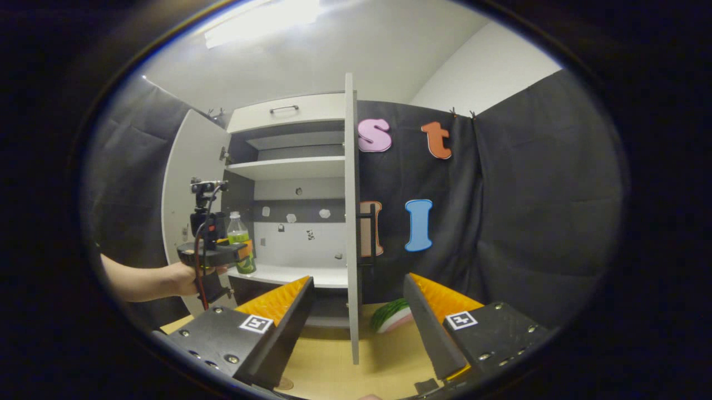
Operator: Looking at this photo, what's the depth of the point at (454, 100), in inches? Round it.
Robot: ~45 inches
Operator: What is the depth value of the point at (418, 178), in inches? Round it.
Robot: ~36 inches
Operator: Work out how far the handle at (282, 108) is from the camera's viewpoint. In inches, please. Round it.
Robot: ~21 inches
